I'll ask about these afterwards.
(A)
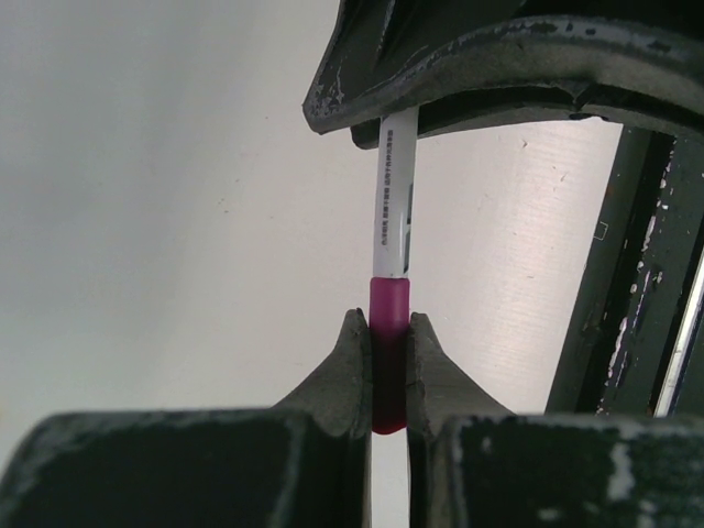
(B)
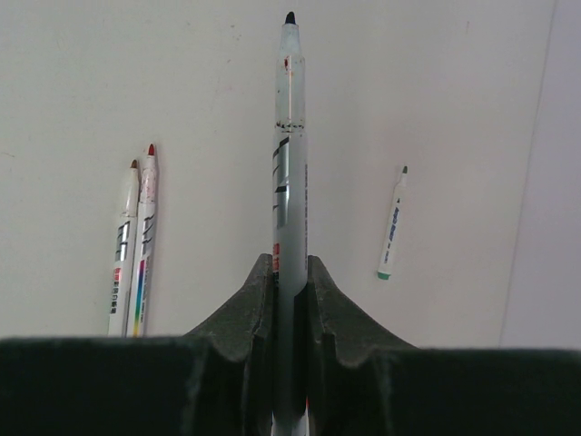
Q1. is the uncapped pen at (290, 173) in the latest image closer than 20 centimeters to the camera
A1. Yes

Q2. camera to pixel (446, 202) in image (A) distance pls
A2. 33.1 centimeters

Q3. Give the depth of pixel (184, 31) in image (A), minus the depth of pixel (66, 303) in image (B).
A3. 8.4 centimeters

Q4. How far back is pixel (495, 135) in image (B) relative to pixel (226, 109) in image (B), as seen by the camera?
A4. 19.5 centimeters

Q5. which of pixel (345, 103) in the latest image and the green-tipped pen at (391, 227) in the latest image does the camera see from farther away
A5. The green-tipped pen at (391, 227) in the latest image

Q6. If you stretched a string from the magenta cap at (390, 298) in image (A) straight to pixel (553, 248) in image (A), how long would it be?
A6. 25.2 centimeters

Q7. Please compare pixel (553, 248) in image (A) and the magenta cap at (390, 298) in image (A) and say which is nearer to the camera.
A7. The magenta cap at (390, 298) in image (A)

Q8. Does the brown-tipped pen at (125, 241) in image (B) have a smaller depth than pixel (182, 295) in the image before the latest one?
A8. Yes

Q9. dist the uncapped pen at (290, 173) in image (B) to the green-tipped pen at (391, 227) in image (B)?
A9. 29.5 centimeters

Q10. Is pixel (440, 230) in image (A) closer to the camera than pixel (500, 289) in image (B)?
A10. Yes

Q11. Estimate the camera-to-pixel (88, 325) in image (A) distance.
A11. 33.8 centimeters

